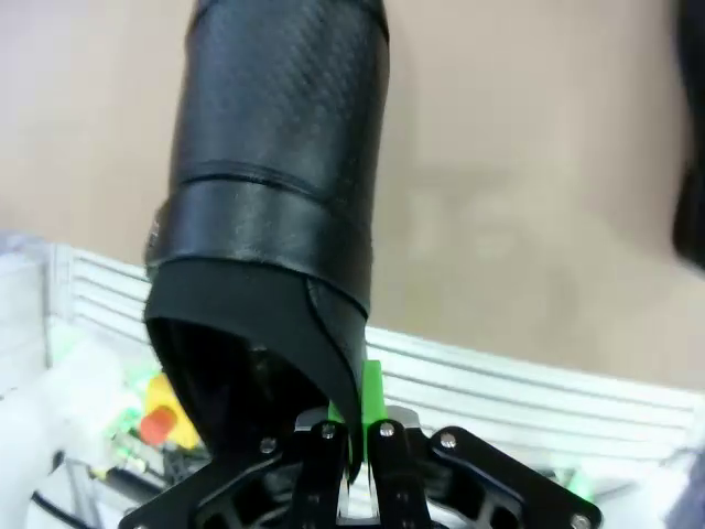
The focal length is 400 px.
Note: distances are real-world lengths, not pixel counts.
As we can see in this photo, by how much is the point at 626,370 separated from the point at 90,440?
0.608m

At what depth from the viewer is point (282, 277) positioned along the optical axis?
95 mm

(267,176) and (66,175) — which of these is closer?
(267,176)

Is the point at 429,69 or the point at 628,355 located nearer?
the point at 429,69

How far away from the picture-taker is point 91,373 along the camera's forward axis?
459mm

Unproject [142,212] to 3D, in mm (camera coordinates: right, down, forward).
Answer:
(-183, -52, 309)

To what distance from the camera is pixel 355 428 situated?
107 mm

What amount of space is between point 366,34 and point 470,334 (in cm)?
23.1

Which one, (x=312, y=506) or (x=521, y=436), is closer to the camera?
(x=312, y=506)

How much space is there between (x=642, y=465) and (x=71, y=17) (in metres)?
0.922

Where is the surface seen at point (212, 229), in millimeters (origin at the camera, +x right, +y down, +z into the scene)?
(-35, -10, 92)

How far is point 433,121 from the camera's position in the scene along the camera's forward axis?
0.261 m

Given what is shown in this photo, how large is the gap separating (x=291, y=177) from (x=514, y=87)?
0.224 meters

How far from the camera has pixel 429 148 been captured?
26.6 cm

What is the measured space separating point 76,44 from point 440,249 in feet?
1.318

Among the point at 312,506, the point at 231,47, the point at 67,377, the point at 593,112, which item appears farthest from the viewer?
the point at 67,377

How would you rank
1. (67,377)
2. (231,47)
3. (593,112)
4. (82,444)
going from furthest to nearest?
(67,377) → (82,444) → (593,112) → (231,47)

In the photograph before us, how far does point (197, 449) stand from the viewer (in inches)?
20.38

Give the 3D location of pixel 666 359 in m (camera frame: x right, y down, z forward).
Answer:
(0.275, 0.076, 0.269)

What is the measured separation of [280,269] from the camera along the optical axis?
9.4cm

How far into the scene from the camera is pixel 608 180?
250 millimetres

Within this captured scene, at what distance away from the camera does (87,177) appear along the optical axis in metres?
0.311

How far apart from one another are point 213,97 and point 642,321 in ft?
1.097
